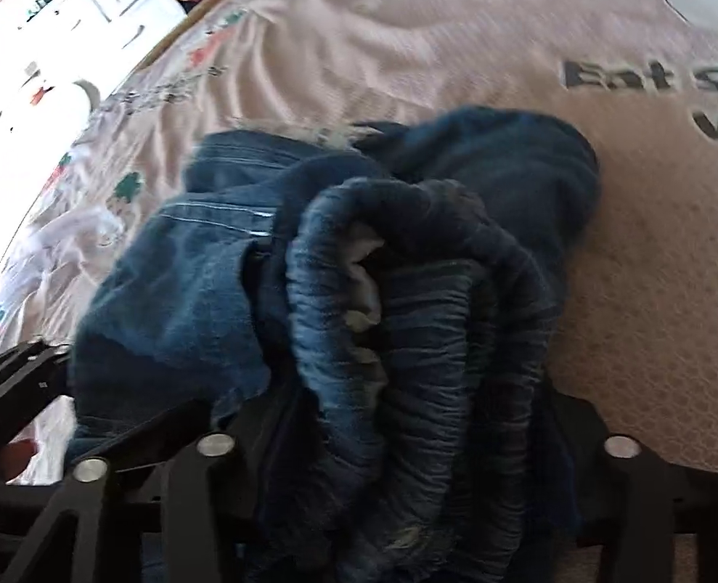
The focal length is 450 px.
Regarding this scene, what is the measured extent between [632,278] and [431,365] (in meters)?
0.07

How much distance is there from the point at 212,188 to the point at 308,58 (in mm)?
191

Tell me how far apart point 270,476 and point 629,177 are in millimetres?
142

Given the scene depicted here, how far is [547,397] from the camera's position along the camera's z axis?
91 mm

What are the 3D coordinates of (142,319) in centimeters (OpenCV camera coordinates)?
(-7.1, 1.0, 13.4)

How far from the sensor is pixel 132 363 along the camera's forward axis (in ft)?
0.45

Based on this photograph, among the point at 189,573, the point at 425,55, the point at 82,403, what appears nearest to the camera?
the point at 189,573

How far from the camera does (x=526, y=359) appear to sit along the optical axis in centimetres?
9.1

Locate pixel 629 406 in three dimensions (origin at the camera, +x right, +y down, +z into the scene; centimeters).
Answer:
(7.0, 3.2, 9.9)

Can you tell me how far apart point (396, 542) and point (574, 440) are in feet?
0.14

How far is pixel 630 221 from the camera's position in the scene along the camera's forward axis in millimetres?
122

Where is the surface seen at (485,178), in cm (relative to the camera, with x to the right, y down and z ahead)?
(3.5, -3.1, 11.8)

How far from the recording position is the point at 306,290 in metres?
0.09

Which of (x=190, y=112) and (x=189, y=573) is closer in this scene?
(x=189, y=573)

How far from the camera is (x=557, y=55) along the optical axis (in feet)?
0.57

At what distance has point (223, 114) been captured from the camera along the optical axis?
12.39 inches

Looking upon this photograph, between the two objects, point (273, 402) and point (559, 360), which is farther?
point (559, 360)

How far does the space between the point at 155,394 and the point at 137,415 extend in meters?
0.01

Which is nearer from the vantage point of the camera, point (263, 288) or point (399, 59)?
point (263, 288)

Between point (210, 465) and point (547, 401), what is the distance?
2.77 inches

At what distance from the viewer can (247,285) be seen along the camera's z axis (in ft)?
0.35

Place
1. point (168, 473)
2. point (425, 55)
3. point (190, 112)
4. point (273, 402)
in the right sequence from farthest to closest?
point (190, 112), point (425, 55), point (273, 402), point (168, 473)

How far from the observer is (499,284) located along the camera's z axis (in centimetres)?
9.0
